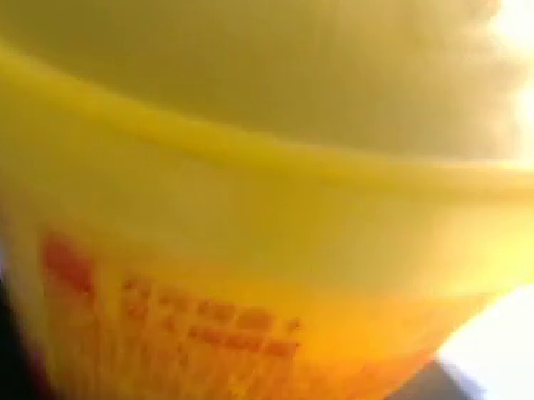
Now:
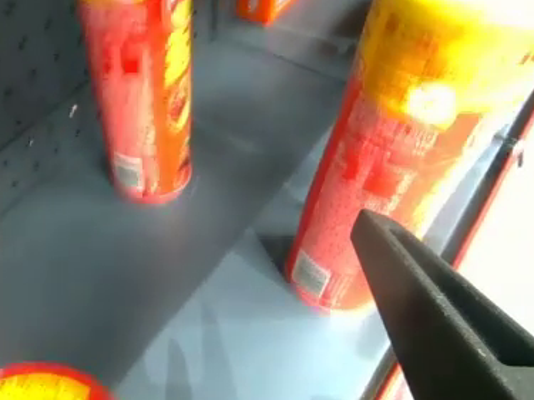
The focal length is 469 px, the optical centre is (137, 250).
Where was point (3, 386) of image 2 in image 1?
out of view
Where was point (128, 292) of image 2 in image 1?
out of view
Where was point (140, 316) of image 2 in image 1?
out of view
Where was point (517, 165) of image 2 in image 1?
out of view
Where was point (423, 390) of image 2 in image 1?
on the gripper
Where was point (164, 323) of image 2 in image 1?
out of view
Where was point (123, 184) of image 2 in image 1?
out of view
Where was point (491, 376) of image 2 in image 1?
on the gripper
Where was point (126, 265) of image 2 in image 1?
out of view
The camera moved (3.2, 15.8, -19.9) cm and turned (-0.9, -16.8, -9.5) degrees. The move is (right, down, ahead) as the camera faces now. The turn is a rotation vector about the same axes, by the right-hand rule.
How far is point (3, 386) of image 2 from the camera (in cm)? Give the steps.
In image 1: out of view, so can't triangulate
Estimated depth ≈ 19.1 cm
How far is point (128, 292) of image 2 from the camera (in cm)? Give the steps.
In image 1: out of view, so can't triangulate
Estimated depth ≈ 32.1 cm
